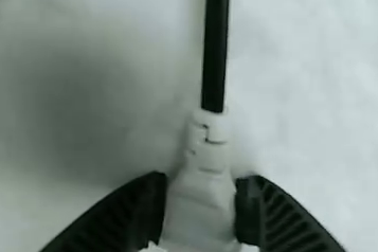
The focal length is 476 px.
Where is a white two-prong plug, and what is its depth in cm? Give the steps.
Location: (204, 152)
Endpoints: (167, 196), (233, 207)
Size in the image = √((233 − 167)² + (207 − 196)²) = 67 px
True size ≈ 1.6 cm
Distance from the camera = focal length × true size ÷ size in the image = 476 × 1.6 ÷ 67 = 11.4 cm
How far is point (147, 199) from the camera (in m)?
0.112
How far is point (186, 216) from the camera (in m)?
0.119
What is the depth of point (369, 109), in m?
0.104
